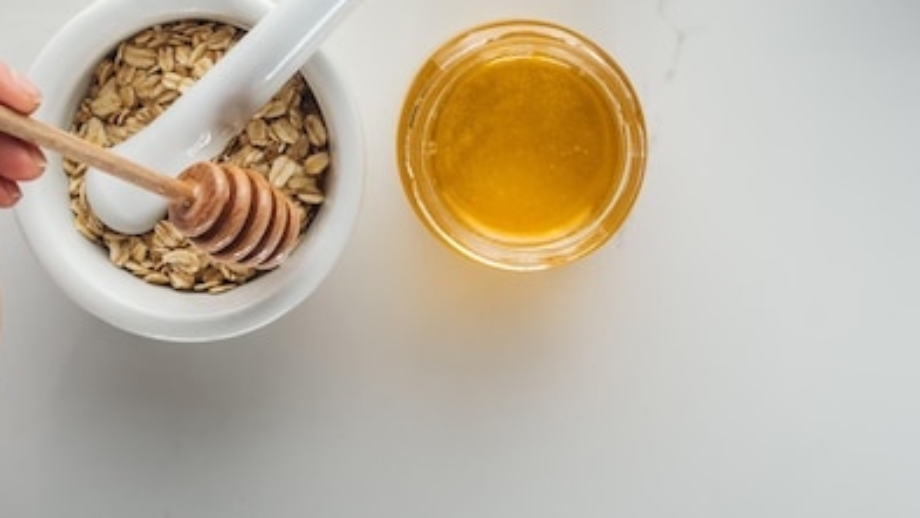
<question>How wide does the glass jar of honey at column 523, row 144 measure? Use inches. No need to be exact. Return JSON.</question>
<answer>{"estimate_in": 3}</answer>
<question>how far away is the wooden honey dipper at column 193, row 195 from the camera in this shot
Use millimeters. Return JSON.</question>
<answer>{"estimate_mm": 573}</answer>
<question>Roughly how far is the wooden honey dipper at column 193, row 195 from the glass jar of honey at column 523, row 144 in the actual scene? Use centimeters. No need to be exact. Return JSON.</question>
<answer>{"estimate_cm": 11}</answer>
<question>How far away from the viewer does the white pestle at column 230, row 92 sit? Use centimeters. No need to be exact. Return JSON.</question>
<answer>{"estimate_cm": 59}</answer>
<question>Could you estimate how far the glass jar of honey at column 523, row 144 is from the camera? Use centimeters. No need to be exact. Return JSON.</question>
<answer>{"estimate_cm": 64}</answer>
